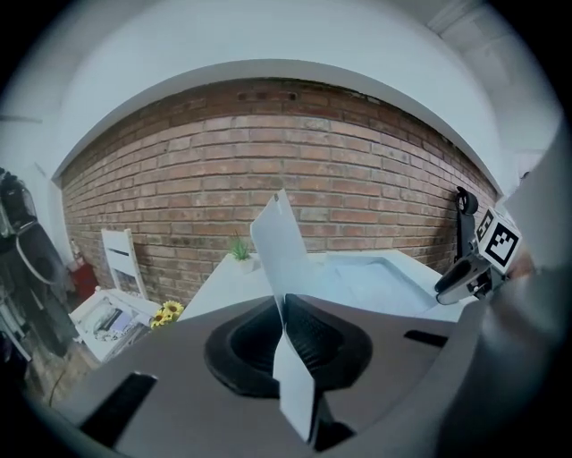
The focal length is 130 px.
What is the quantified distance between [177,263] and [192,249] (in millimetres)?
132

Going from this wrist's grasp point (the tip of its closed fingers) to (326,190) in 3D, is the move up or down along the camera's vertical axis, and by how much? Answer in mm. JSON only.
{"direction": "up", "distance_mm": 202}

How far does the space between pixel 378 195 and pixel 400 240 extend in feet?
0.920

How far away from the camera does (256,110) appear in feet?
1.307

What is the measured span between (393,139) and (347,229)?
476 millimetres

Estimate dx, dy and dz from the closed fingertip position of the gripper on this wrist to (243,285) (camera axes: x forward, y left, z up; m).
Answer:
(0.221, 0.112, -0.094)

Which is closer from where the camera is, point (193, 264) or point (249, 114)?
point (249, 114)

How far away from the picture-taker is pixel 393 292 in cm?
28.2

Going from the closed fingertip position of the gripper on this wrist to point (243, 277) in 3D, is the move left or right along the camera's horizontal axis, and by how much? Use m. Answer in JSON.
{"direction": "left", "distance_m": 0.122}

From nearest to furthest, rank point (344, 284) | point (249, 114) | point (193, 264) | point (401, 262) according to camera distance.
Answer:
point (344, 284) → point (249, 114) → point (401, 262) → point (193, 264)

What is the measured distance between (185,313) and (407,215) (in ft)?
2.990

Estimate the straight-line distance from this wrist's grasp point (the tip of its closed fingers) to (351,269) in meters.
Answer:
0.381

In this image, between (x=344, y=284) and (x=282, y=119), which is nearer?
(x=344, y=284)

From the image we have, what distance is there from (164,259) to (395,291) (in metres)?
0.916

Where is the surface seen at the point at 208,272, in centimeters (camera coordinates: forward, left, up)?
(54.6, 33.5, -19.3)

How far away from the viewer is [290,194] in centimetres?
48.1

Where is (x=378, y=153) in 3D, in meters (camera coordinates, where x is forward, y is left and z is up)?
(0.452, -0.400, 0.320)

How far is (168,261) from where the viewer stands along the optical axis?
0.527m

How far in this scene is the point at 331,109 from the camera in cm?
40.5

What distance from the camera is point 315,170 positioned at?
18.28 inches

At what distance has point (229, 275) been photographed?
0.367m

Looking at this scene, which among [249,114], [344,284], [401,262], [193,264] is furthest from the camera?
[193,264]

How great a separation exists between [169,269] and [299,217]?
2.216 feet

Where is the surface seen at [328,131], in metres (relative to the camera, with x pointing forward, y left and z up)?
(0.430, -0.170, 0.369)

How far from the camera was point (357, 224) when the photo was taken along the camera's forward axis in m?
0.522

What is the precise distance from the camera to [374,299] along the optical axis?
27.4 centimetres
